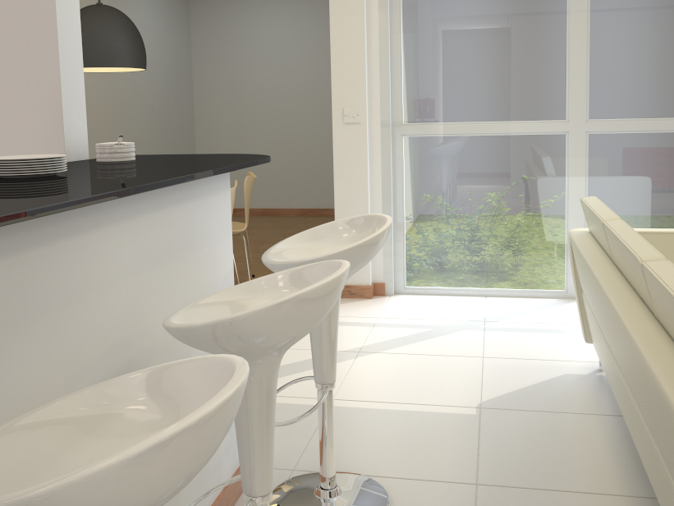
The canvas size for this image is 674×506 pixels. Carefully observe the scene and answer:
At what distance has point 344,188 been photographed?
5.29 m

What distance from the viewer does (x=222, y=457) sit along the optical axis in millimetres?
2565

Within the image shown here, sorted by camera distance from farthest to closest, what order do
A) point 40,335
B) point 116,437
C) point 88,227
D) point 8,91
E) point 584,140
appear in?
point 584,140 > point 8,91 > point 88,227 > point 40,335 > point 116,437

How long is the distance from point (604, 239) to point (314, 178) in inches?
270

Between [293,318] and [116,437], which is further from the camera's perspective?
[293,318]

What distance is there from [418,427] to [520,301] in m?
2.24

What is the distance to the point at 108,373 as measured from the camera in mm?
1794

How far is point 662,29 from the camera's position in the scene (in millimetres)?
4772

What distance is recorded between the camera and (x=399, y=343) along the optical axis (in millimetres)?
4358

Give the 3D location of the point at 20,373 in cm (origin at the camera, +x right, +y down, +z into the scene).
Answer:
(-62, 23, 146)

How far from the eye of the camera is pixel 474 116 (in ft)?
16.9

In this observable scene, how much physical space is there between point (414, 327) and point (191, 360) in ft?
11.6

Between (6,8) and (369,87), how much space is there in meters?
2.99

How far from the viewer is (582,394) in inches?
139

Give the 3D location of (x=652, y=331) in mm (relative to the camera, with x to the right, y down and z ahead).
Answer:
(877, 217, 2038)

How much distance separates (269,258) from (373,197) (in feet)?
9.91

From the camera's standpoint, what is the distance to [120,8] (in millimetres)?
7804

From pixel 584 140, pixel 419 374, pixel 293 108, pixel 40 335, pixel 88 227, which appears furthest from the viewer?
pixel 293 108

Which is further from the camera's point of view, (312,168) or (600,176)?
(312,168)

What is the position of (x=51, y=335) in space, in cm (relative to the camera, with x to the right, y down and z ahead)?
(-60, 17, 156)

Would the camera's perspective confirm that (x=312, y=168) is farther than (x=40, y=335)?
Yes

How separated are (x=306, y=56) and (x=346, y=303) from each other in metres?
5.04

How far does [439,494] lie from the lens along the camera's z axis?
2.68 meters
